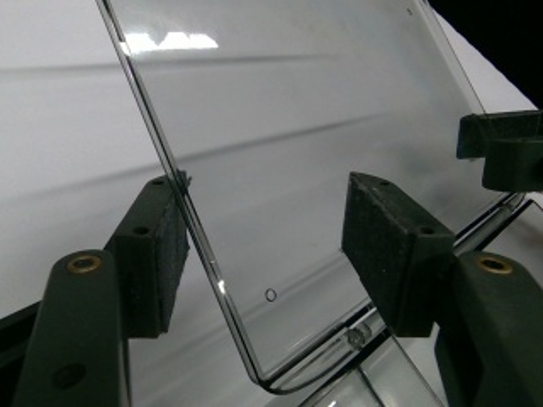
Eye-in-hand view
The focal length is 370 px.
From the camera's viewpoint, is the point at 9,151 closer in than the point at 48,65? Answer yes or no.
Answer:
yes
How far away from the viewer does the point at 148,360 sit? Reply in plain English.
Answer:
Roughly 11 cm.
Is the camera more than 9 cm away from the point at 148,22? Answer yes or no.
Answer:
yes
